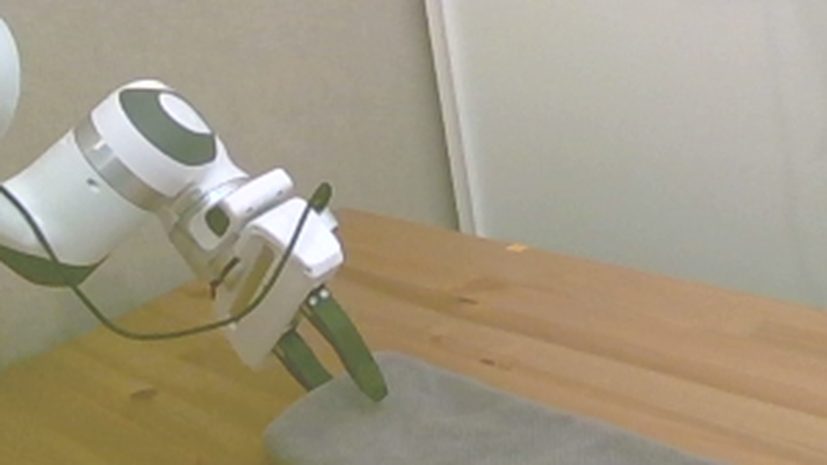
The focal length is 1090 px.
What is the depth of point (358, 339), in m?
0.898
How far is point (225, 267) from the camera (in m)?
0.929
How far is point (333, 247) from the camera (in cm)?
87.7
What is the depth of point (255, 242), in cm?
90.0
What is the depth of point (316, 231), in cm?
88.0
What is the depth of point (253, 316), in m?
0.952
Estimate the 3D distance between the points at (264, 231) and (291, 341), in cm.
13.7
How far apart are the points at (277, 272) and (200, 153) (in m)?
0.116
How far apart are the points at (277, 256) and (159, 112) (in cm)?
14.9
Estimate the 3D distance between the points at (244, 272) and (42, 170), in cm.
18.6
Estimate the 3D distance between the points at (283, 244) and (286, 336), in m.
0.132
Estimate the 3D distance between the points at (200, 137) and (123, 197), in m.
0.076
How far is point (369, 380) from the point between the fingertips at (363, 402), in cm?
4.3
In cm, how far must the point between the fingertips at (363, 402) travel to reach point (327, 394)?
4.3
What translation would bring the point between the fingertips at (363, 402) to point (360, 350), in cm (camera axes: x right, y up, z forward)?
0.1, 5.0, -2.4
